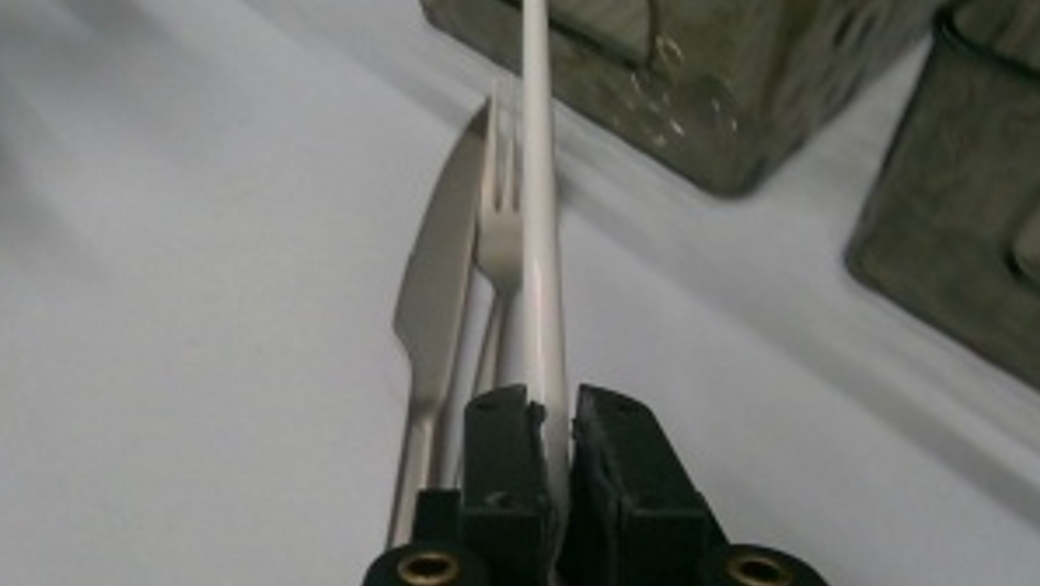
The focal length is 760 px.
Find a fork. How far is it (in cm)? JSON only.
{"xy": [497, 242], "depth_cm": 23.2}
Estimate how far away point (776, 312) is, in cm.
20.9
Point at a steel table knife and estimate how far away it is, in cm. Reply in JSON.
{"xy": [434, 277], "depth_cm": 22.9}
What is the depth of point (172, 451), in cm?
22.0
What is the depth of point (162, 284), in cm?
25.1
